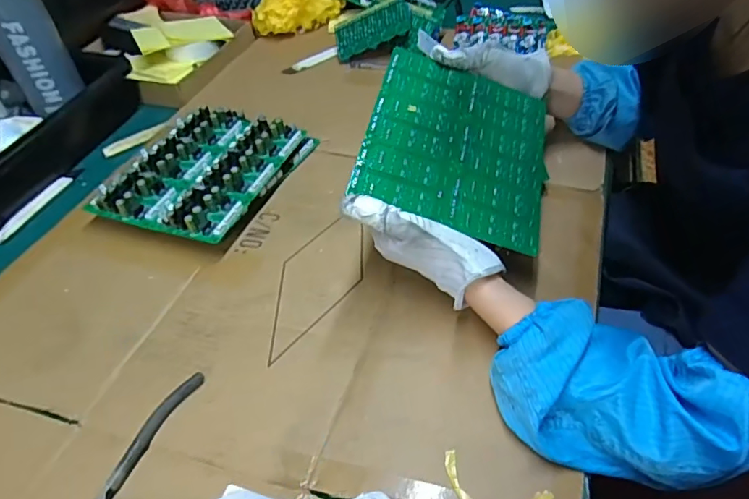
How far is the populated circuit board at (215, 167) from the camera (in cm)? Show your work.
Edge pixels: (86, 207), (317, 141)
Actual size ≈ 29.3 cm
Apparent size = √((317 − 86)² + (207 − 141)²) = 240 px
Focal length ≈ 500 px
Depth = focal length × actual size ÷ apparent size = 500 × 29.3 ÷ 240 = 61.0 cm
